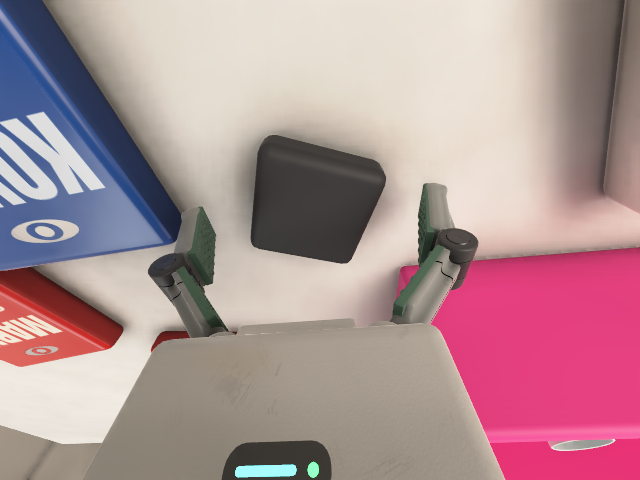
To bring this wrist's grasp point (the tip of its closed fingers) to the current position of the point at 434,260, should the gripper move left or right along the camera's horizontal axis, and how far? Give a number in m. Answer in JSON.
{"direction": "right", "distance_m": 0.051}

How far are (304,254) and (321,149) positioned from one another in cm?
7.5

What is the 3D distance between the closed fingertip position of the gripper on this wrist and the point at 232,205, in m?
0.069

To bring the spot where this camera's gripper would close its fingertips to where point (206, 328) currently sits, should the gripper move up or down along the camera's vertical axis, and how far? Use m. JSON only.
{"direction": "down", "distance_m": 0.052}

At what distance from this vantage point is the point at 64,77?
0.376 feet

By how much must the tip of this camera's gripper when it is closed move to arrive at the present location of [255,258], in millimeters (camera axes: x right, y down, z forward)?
(-55, 37, 63)

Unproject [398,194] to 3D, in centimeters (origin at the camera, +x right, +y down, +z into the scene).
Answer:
(5.9, -3.4, 17.9)

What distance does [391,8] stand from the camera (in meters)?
0.116

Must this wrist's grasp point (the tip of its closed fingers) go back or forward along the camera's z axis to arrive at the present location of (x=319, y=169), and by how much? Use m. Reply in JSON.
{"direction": "back", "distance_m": 0.021}

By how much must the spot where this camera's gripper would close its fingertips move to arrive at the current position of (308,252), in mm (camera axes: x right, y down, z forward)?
(-3, 29, 18)

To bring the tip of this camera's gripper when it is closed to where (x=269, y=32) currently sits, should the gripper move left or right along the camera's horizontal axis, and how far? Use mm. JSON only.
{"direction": "left", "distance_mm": 21}

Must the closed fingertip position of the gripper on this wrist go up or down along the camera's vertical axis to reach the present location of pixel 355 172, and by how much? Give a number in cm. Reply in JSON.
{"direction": "up", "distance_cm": 2.0}

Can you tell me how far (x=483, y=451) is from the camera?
0.041 meters

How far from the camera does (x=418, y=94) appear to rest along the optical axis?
13.9 cm

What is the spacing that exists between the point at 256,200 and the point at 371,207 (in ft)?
0.242

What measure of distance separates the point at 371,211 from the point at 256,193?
0.075 meters

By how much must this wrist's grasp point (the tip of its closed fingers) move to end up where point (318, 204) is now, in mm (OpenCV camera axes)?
(4, -3, -7)

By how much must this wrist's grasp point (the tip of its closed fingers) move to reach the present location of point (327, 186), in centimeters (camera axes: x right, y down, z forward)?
(1.0, -1.3, -1.5)

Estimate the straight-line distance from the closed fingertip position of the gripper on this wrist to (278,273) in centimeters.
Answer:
9.9

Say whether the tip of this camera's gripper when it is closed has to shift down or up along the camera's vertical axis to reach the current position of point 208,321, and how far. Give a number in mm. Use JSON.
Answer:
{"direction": "down", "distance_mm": 49}
